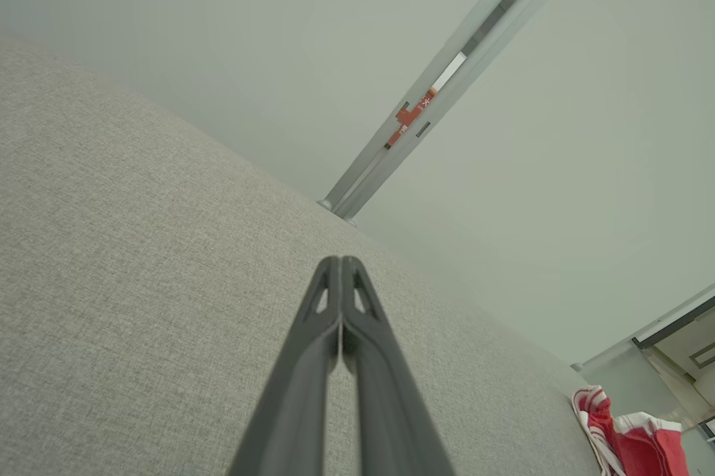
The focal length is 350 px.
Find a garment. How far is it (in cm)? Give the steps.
Location: (632, 456)
Opposite edges: (601, 473), (681, 438)
Apparent span = sqrt((681 - 601)^2 + (473 - 438)^2) = 87 px
Actual span: about 10.0 cm
Distance = focal length * actual span / apparent span = 350 * 10.0 / 87 = 40.2 cm
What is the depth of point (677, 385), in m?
3.29
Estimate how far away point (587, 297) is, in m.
0.94
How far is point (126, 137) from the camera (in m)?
0.30
